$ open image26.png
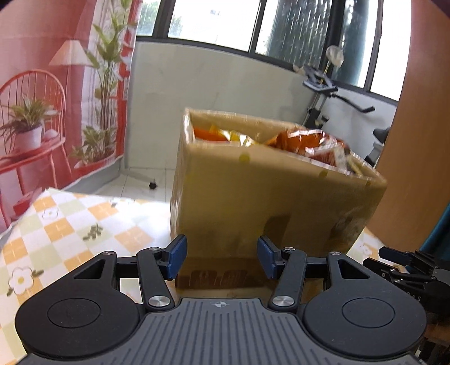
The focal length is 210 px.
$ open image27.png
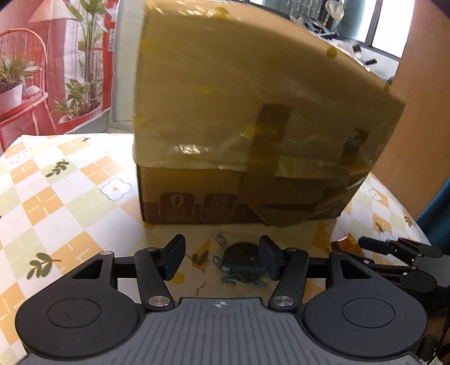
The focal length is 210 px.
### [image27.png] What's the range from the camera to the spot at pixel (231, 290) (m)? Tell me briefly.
Close to 0.199 m.

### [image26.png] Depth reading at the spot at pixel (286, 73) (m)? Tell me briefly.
1.422 m.

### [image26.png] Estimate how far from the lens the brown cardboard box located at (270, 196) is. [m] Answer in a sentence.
It's roughly 0.208 m from the lens.

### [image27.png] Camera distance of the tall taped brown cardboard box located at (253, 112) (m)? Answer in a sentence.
I'd say 0.155 m.

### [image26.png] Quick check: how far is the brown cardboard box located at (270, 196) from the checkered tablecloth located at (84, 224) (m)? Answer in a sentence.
It's about 0.347 m.

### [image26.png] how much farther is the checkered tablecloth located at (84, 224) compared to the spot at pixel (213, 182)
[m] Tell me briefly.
Something like 0.150 m.

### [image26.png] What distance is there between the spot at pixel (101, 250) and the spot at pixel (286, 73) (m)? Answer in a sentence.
It comes to 1.677 m.

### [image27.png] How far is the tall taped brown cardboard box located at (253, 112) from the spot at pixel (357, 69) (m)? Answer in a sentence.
The distance is about 0.106 m.

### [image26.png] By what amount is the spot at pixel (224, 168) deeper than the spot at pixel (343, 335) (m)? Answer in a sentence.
The gap is 0.146 m.

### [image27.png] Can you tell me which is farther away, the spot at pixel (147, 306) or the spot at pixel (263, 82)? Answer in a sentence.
The farther one is the spot at pixel (263, 82).

